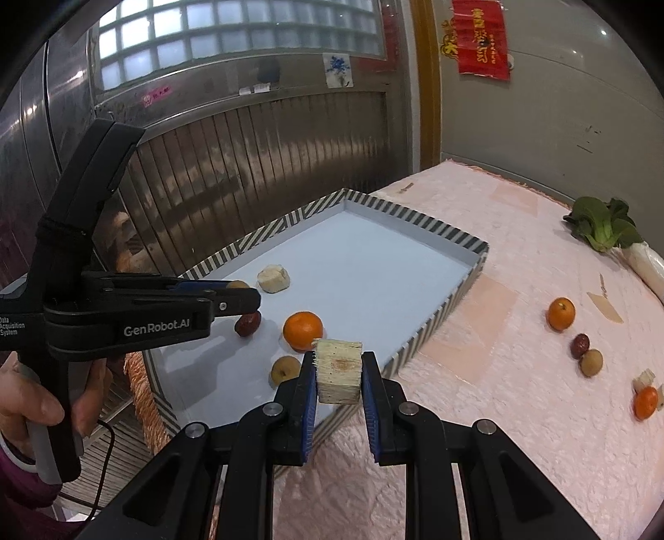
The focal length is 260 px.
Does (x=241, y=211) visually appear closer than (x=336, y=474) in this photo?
No

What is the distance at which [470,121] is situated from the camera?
55.9 cm

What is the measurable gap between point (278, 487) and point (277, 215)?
465 millimetres

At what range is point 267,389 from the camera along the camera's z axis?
187mm

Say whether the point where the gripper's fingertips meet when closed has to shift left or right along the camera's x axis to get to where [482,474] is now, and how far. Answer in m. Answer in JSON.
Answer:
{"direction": "right", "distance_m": 0.037}

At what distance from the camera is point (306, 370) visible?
0.334 feet

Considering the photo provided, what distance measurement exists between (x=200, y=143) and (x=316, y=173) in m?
0.259

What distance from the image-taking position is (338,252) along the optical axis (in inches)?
11.91

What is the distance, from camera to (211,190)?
1.200ft

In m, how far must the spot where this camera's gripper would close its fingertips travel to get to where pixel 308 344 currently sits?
0.071

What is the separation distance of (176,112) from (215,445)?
1.346 ft

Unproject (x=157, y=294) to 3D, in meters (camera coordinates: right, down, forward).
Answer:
(-0.084, 0.000, 0.101)

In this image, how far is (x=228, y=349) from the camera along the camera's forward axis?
0.218 m

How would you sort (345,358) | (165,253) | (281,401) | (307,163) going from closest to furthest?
(281,401)
(345,358)
(165,253)
(307,163)

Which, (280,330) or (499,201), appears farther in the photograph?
(499,201)

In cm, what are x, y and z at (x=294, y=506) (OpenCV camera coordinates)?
(-2.6, 13.8, 12.3)

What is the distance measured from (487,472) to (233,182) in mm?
469

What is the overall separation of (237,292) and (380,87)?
2.042 ft

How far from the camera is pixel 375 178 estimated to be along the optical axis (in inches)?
25.02

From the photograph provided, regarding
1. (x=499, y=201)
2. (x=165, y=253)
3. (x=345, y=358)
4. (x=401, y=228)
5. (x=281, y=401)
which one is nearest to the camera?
(x=281, y=401)

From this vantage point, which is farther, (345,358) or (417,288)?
(417,288)

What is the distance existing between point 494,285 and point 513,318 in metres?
0.047

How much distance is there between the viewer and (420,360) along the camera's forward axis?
19.3 cm

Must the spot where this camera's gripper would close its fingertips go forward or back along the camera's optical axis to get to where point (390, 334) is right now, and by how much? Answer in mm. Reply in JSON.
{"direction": "forward", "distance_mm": 85}

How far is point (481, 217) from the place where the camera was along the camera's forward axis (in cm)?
34.9

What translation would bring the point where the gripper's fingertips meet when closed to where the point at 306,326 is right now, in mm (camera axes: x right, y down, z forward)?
(-22, -12, 68)

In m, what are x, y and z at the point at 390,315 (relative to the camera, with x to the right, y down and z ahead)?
(0.052, 0.019, 0.228)
